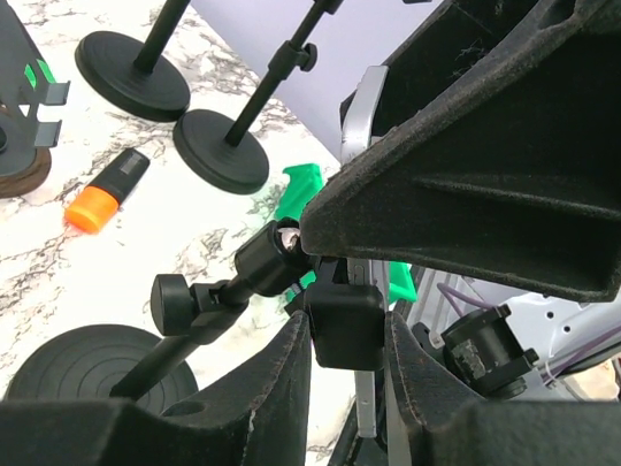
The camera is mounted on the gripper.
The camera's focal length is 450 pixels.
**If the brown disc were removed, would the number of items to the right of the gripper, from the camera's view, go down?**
no

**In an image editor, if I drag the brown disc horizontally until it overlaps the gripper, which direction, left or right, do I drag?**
right

